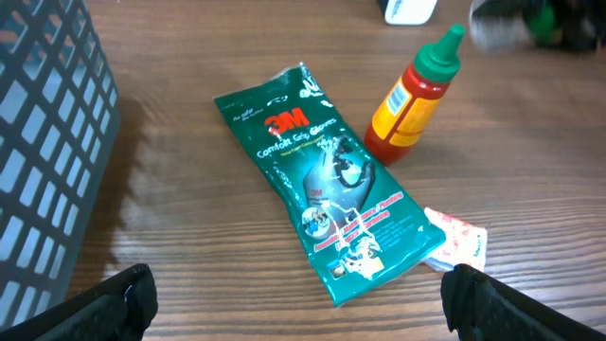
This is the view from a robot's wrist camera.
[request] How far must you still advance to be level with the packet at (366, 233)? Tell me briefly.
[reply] The packet at (366, 233): 187 mm.
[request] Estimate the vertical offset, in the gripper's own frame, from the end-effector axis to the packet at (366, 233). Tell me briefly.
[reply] Move 126 mm down.
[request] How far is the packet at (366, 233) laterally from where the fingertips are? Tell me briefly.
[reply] That's 65 mm right.
